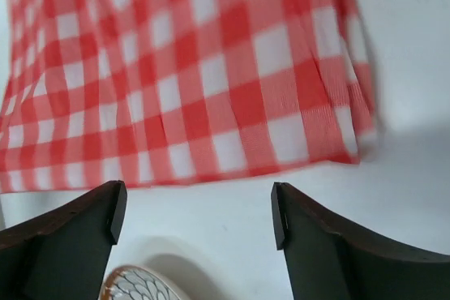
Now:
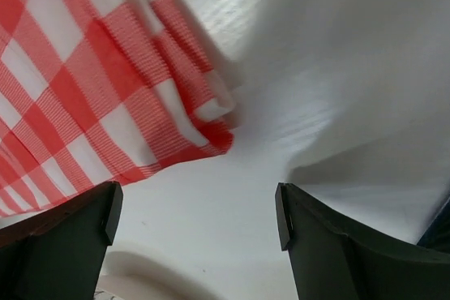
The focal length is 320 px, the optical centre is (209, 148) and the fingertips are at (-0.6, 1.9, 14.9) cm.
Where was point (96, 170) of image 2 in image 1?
[233, 159]
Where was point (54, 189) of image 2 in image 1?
[168, 168]
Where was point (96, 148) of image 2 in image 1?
[244, 142]
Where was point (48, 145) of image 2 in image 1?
[190, 132]
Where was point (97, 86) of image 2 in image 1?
[281, 98]
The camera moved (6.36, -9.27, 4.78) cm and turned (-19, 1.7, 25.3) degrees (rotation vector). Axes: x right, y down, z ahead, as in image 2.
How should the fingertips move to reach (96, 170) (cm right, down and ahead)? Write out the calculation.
In image 1: (233, 159)
Lens distortion: small
Corrected for the turn = (233, 159) rotated by (19, -1.7, -25.3) degrees = (203, 44)
Shift in y = 44 - 170 = -126 px
Pixels from centre = 44 - 148 = -104 px
Depth = (focal length · move down - pixels from centre · move ahead) / shift = (320 · (-9.27) - (-104) · 4.78) / (-126) = (-2966.4 - (-497.12)) / (-126) = -2469.28 / (-126) = 19.6 cm
Right of the camera = (x - centre x) · depth / focal length = (96 - 209) · 19.6 / 320 = -6.9 cm
Down from the camera = (y - centre y) · depth / focal length = (170 - 148) · 19.6 / 320 = 1.3 cm
From the fingertips = (right, down, depth) - fingertips = (-6.9, 1.3, 19.6) - (-0.6, 1.9, 14.9) = (-6.3, -0.6, 4.7) cm
Would closing now pinch that exact spot? no
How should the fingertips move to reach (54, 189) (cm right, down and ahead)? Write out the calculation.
In image 1: (168, 168)
Lens distortion: small
Corrected for the turn = (168, 168) rotated by (19, -1.7, -25.3) degrees = (147, 82)
Shift in y = 82 - 189 = -107 px
Pixels from centre = 82 - 148 = -66 px
Depth = (focal length · move down - pixels from centre · move ahead) / shift = (320 · (-9.27) - (-66) · 4.78) / (-107) = (-2966.4 - (-315.48)) / (-107) = -2650.92 / (-107) = 24.8 cm
Right of the camera = (x - centre x) · depth / focal length = (54 - 209) · 24.8 / 320 = -12.0 cm
Down from the camera = (y - centre y) · depth / focal length = (189 - 148) · 24.8 / 320 = 3.2 cm
From the fingertips = (right, down, depth) - fingertips = (-12.0, 3.2, 24.8) - (-0.6, 1.9, 14.9) = (-11.4, 1.3, 9.9) cm
Would closing now pinch that exact spot? no
